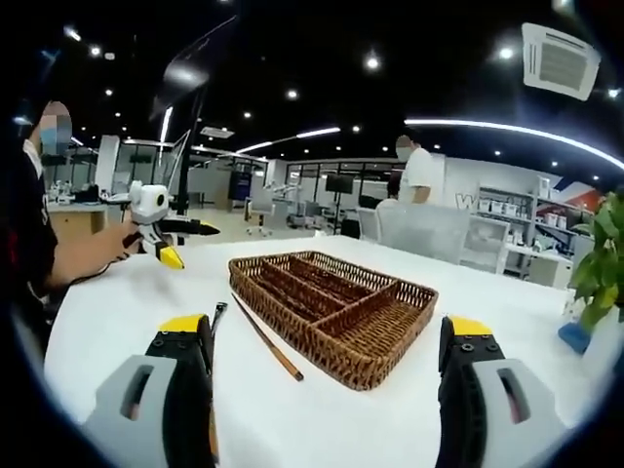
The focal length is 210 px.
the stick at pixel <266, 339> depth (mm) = 244
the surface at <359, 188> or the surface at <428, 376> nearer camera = surface at <428, 376>
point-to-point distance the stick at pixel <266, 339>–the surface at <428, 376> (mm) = 225
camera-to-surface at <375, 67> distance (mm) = 2229
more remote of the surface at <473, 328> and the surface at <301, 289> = surface at <301, 289>
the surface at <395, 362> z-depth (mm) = 201
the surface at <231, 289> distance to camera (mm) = 375
